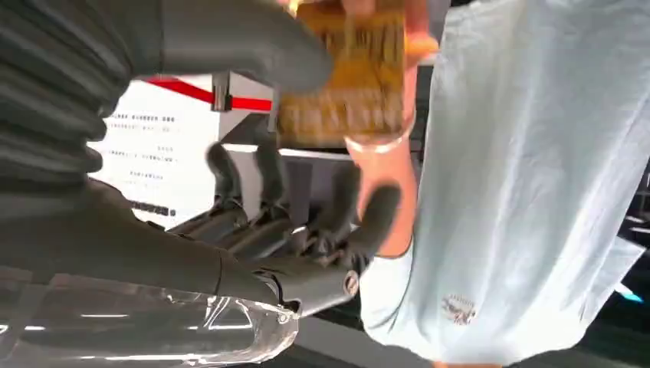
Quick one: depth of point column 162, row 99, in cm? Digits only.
317.2
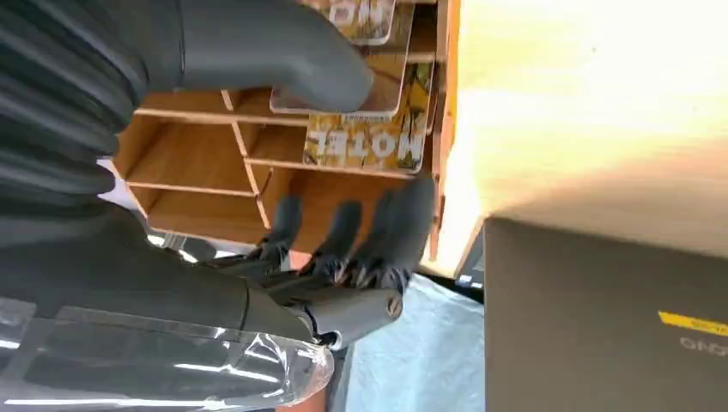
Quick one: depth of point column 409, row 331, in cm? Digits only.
60.1
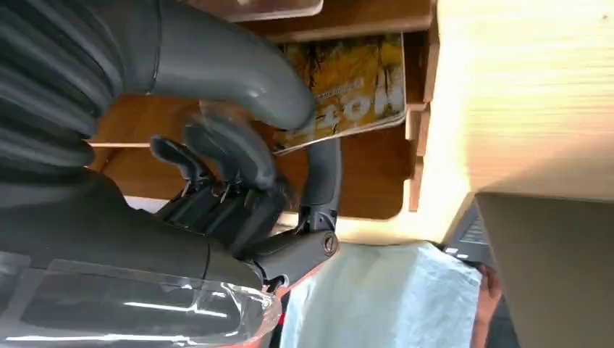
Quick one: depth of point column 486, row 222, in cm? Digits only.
33.1
